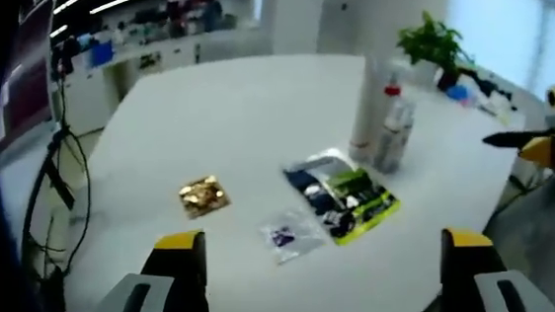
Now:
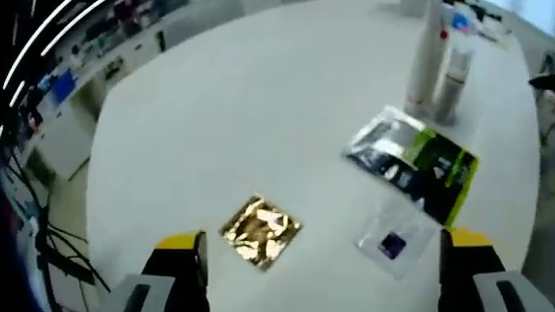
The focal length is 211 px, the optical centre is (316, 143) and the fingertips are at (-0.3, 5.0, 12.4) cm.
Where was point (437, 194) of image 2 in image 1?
[343, 217]
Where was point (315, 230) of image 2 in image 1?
[237, 208]
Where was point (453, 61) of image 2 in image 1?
[392, 113]
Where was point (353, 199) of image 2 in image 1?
[271, 200]
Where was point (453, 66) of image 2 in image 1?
[391, 117]
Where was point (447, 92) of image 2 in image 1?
[383, 140]
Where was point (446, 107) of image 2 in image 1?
[382, 154]
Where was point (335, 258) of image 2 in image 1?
[241, 230]
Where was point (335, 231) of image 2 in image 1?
[249, 214]
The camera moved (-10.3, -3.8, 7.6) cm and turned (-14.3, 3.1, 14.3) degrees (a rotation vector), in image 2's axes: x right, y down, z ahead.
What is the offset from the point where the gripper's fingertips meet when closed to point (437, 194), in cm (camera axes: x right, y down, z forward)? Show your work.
Same point in image 1: (343, 217)
Lens distortion: too large to triangulate
Depth by eye ≈ 20.3 cm
Right of the camera ≈ 13.7 cm
Down from the camera ≈ 5.7 cm
Offset = (right, down, depth) − fingertips = (13.7, 5.7, 20.3) − (-0.3, 5.0, 12.4) = (14.0, 0.7, 7.9) cm
Would closing now pinch that exact spot? no
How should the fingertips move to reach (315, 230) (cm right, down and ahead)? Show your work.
Same point in image 1: (237, 208)
Lens distortion: too large to triangulate
Depth by eye ≈ 19.1 cm
Right of the camera ≈ -0.1 cm
Down from the camera ≈ 8.4 cm
Offset = (right, down, depth) − fingertips = (-0.1, 8.4, 19.1) − (-0.3, 5.0, 12.4) = (0.2, 3.4, 6.7) cm
Would closing now pinch that exact spot? no
